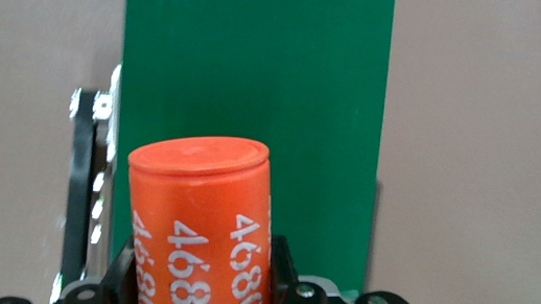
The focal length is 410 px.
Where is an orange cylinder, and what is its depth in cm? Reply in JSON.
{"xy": [201, 240], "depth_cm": 11.5}
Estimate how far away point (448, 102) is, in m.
0.32
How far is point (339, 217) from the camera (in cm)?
23.3
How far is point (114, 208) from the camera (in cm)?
20.9
